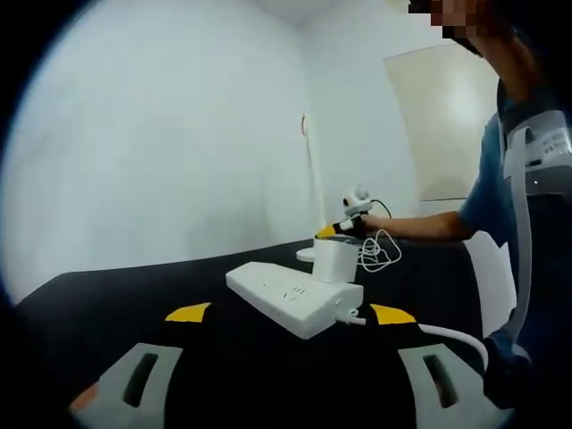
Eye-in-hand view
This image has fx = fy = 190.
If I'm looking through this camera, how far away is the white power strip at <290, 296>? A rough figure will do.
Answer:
20 centimeters
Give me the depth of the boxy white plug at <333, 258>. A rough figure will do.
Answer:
23 centimeters
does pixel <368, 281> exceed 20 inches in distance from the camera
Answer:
no
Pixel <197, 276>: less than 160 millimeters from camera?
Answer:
no
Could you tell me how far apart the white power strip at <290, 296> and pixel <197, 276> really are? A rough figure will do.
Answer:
28 centimeters
